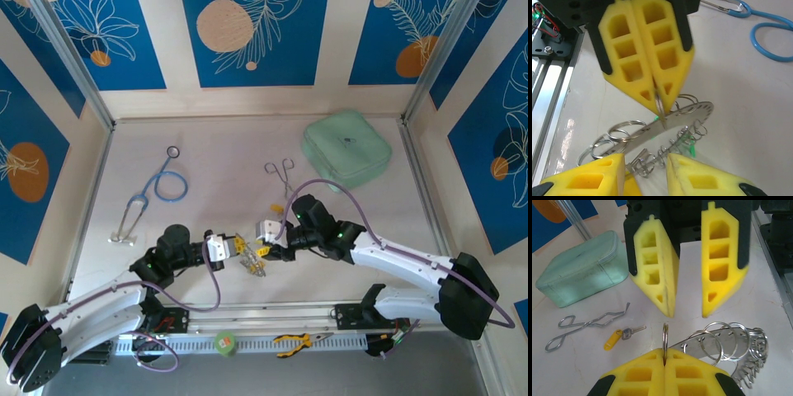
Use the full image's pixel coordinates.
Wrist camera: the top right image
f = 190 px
- By how much, and which way, is the green-headed key at [691, 147] off to the side of the gripper?
- 6.3 centimetres to the right.
- How far does the yellow-headed key at [632, 194] sit to either side of the jaws?
- 1.5 centimetres to the left.
- Robot, how far forward along the approach axis is the green-headed key at [691, 147] from your fingertips?
- 12.8 centimetres.
- What's the approach distance from the fingertips to the yellow-headed key at [632, 194]?
- 7.4 centimetres.
